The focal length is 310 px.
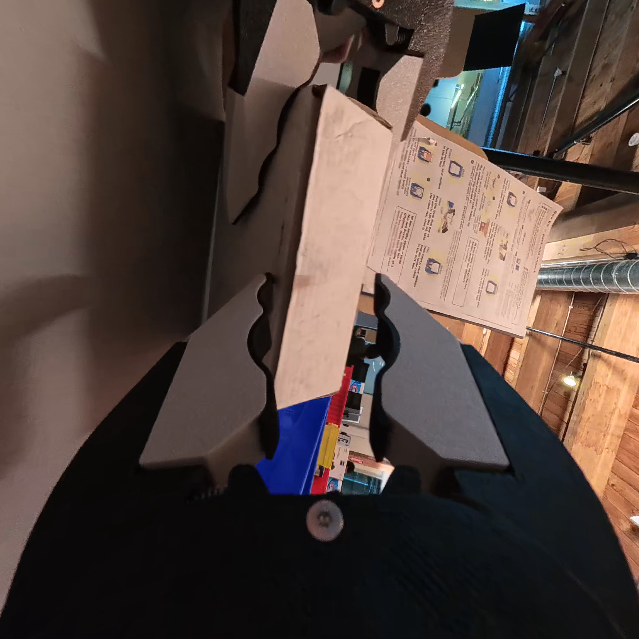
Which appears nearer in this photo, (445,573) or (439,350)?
(445,573)

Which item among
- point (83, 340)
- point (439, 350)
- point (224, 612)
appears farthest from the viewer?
point (83, 340)

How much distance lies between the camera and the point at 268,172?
0.153 meters

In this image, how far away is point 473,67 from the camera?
155.2cm

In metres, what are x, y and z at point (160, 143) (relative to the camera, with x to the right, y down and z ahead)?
(-0.079, -0.088, 0.151)

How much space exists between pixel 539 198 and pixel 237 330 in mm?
758

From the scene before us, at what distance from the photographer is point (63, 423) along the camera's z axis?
0.141 meters

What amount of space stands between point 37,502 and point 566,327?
502.0 centimetres

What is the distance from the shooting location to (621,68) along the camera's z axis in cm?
361.4

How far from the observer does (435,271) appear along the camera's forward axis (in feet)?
1.765

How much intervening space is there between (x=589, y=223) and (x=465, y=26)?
2.496 m

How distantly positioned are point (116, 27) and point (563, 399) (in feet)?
16.062

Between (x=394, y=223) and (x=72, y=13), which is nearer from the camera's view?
(x=72, y=13)

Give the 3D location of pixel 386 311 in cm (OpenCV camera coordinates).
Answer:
(2.3, -0.3, 10.5)

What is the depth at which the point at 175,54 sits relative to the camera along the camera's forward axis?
14.5 cm

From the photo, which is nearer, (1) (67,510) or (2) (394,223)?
(1) (67,510)

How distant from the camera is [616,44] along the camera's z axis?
387.2 cm

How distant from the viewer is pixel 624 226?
8.479 feet

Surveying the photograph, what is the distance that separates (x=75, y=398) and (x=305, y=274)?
0.383 feet

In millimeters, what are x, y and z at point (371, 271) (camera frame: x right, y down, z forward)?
(84, -80, 492)

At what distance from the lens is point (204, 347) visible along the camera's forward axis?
0.296 ft

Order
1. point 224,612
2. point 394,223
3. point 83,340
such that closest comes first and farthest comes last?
point 224,612
point 83,340
point 394,223

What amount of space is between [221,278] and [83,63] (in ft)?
0.395
